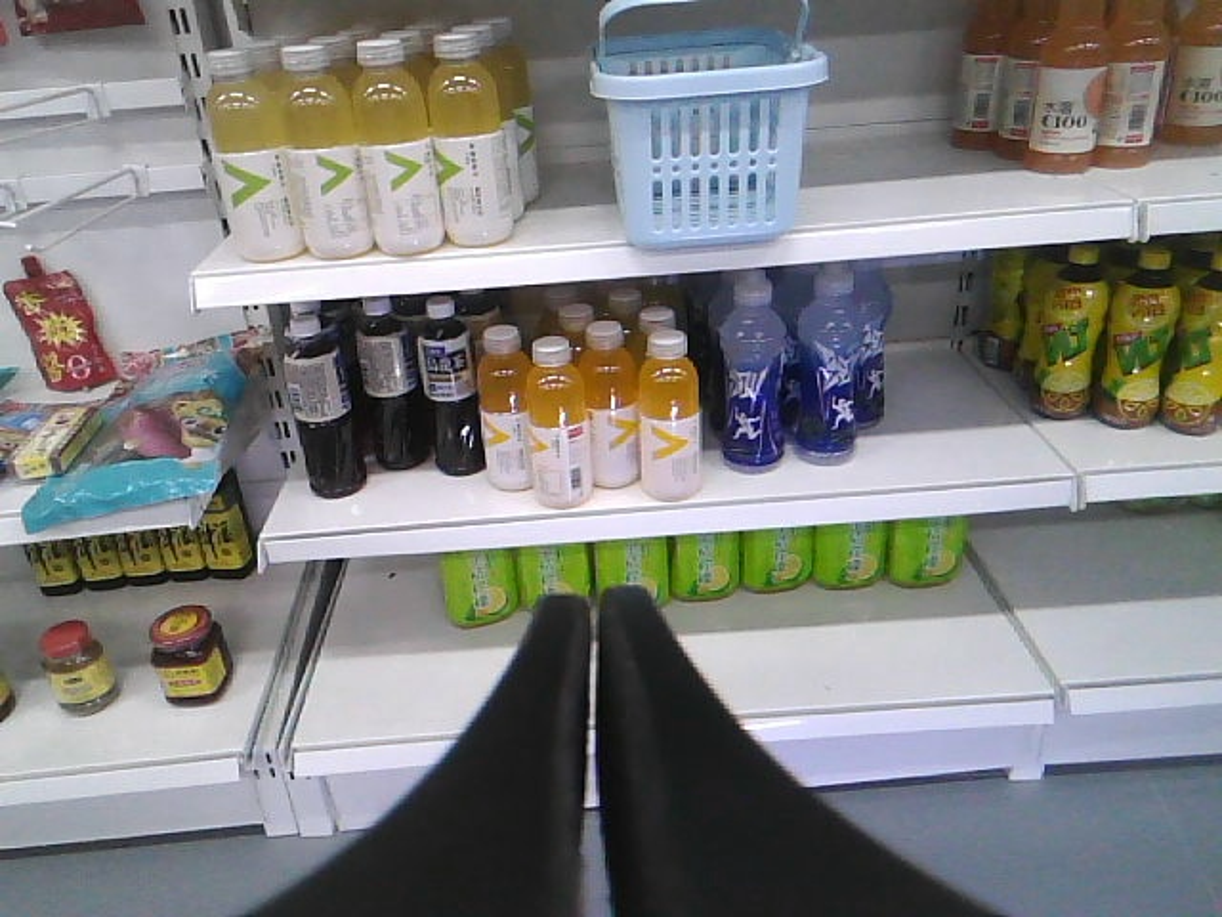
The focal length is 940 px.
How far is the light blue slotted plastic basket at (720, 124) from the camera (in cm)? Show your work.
True size ≈ 16.4 cm
Endpoints: (610, 124), (804, 124)
Size in the image = 804 - 610 = 194 px
Distance = focal length * true size / size in the image = 940 * 16.4 / 194 = 79.5 cm
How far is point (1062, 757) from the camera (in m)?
1.152
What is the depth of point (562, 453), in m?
0.984
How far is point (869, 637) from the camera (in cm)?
119.1
